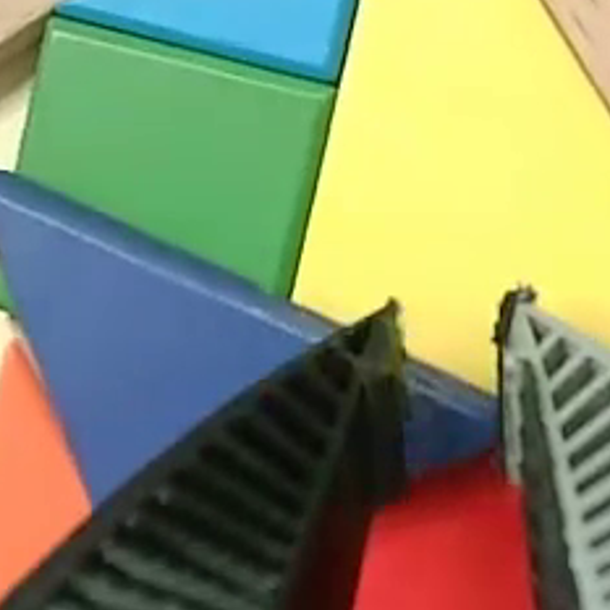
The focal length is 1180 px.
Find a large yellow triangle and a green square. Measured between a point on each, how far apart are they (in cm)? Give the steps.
Large yellow triangle: pixel (483, 171), depth ≈ 13.1 cm
Green square: pixel (192, 145), depth ≈ 13.4 cm
Difference in the image plane ≈ 3.3 cm
Depth difference = 13.4 - 13.1 = 0.3 cm
Distance = sqrt(difference in the image plane^2 + depth difference^2) = sqrt(3.3^2 + 0.3^2) = 3.3 cm
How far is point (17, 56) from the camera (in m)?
0.144
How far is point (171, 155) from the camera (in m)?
0.134
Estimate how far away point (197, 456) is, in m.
0.101
